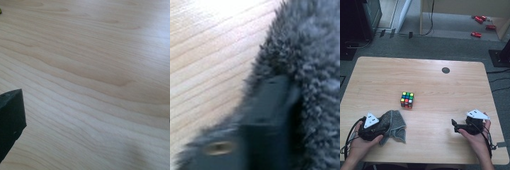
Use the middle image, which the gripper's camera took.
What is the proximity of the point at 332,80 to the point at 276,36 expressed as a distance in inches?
1.16

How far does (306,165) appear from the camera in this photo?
8.9 cm

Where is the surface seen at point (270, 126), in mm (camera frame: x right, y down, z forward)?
(4, 10, 73)

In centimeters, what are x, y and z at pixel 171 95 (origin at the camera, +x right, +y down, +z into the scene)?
(-3.8, 0.5, 15.3)

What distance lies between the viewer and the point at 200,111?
14.5 cm

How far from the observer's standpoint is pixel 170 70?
0.16 metres

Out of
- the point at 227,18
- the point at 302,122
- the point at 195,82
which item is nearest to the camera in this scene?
the point at 302,122

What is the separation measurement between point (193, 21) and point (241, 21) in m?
0.03

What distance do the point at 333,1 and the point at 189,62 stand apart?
85 millimetres

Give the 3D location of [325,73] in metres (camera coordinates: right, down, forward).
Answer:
(0.023, -0.004, 0.094)

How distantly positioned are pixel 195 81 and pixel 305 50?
2.83 inches

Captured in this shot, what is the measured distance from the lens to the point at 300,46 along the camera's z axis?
10.1cm

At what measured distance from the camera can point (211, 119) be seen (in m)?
0.14

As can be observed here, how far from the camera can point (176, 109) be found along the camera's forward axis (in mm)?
149

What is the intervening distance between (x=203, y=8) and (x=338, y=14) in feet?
0.33

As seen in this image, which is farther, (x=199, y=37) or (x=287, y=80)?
(x=199, y=37)

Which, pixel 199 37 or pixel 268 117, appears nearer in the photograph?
pixel 268 117

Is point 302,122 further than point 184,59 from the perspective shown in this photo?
No

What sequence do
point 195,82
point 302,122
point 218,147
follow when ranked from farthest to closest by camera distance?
point 195,82
point 302,122
point 218,147

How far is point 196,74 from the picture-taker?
0.16 meters

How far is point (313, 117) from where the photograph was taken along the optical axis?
0.298 ft

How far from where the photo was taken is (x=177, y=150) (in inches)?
5.41

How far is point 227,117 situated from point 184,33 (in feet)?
0.20
